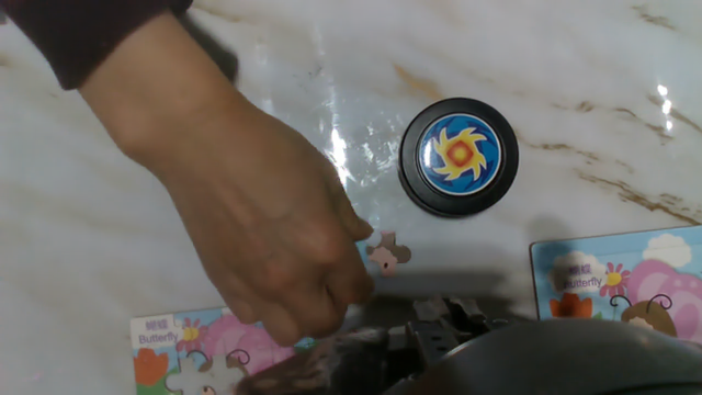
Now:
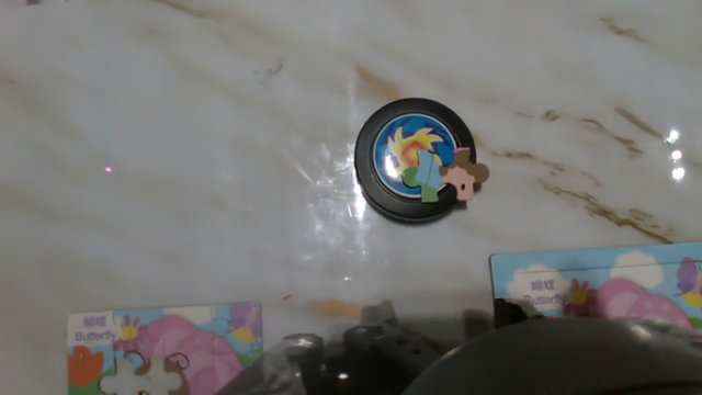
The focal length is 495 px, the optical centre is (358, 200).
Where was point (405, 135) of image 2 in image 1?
[449, 135]
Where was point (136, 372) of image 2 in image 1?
[200, 369]
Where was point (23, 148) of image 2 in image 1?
[69, 160]
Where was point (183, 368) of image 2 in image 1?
[244, 363]
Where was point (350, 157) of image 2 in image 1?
[392, 156]
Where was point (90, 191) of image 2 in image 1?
[140, 199]
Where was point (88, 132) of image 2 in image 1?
hidden
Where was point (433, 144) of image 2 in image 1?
[477, 143]
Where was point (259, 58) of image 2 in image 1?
[297, 60]
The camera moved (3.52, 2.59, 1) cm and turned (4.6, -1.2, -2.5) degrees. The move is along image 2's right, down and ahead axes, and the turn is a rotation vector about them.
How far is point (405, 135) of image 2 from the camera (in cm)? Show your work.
Match in image 1: (449, 135)
Lens distortion: small
With the camera's turn undone = (449, 135) rotated by (-4.6, 1.2, 2.5) degrees = (461, 179)
Disparity in x = 461 - 405 = 56 px
Pixels from centre = 461 - 358 = 103 px
Depth = (focal length * move right - pixels from centre * move ahead) / disparity = (495 * 3.52 - 103 * 1) / 56 = (1742.4 - 103) / 56 = 1639.4 / 56 = 29.3 cm
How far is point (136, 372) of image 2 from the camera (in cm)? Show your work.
Match in image 1: (200, 369)
Lens distortion: small
With the camera's turn undone = (200, 369) rotated by (-4.6, 1.2, 2.5) degrees = (198, 406)
Disparity in x = 198 - 136 = 62 px
Pixels from centre = 198 - 358 = -160 px
Depth = (focal length * move right - pixels from centre * move ahead) / disparity = (495 * 3.52 - (-160) * 1) / 62 = (1742.4 - (-160)) / 62 = 1902.4 / 62 = 30.7 cm
